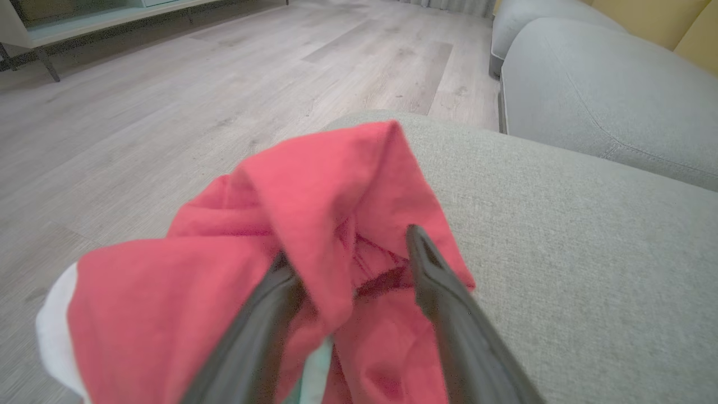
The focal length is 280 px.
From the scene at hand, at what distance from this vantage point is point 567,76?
2.040ft

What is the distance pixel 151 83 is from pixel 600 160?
1.521 m

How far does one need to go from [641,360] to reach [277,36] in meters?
2.089

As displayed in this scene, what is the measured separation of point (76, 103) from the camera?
98.6cm

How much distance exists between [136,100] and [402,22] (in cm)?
209.1

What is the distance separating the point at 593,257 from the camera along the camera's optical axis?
7.10 inches

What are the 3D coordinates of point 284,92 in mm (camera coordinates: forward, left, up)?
(1170, 321, 519)

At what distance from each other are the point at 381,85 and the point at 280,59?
573mm

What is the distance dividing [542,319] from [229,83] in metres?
1.386

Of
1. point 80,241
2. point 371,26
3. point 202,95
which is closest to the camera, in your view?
point 80,241

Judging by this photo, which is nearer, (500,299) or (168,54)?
(500,299)

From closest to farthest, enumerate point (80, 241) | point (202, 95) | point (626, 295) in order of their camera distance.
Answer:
1. point (626, 295)
2. point (80, 241)
3. point (202, 95)

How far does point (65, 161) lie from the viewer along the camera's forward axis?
2.510 feet

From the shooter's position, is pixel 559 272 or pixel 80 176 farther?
pixel 80 176

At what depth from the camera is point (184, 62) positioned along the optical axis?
132.0cm

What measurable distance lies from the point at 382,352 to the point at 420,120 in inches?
11.33

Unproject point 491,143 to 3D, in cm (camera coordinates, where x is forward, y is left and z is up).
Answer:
(29.6, -14.4, 7.6)

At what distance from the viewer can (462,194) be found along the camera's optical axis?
0.221 m

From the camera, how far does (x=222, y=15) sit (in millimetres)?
1950

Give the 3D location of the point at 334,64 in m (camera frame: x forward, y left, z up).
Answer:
(1.442, 0.131, 0.789)

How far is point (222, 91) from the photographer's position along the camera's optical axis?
112.9 cm

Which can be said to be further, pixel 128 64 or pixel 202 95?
pixel 128 64

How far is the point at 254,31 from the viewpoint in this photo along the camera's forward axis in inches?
68.83
